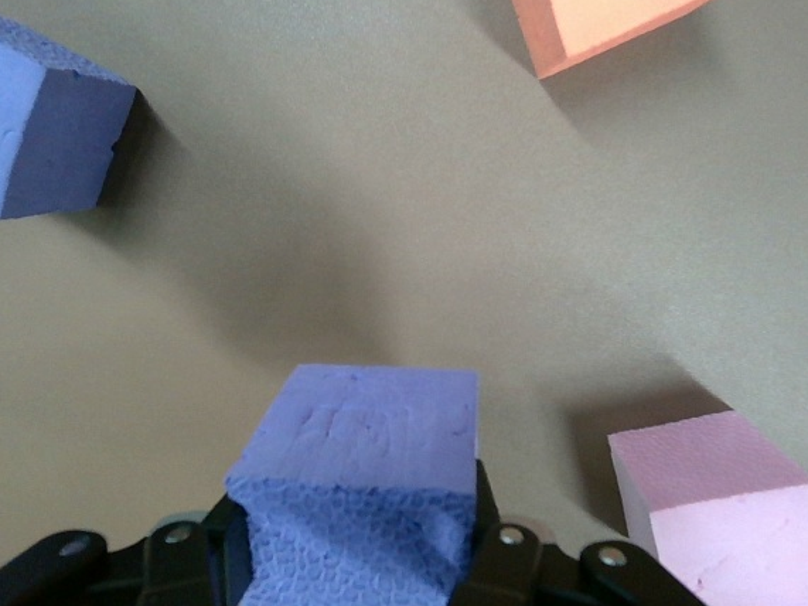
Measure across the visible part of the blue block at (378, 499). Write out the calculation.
Actual size ≈ 5.8 cm
Edge pixels: (230, 496), (474, 501)
Size in the image = √((474 - 230)² + (501 - 496)²) = 244 px
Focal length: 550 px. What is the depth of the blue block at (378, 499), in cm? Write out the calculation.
Distance = focal length · actual size / size in the image = 550 · 5.8 / 244 = 13.1 cm
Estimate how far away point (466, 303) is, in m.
0.251
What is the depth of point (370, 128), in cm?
23.4
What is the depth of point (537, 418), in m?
0.263
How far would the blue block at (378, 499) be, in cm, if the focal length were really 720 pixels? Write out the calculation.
Distance = focal length · actual size / size in the image = 720 · 5.8 / 244 = 17.1 cm
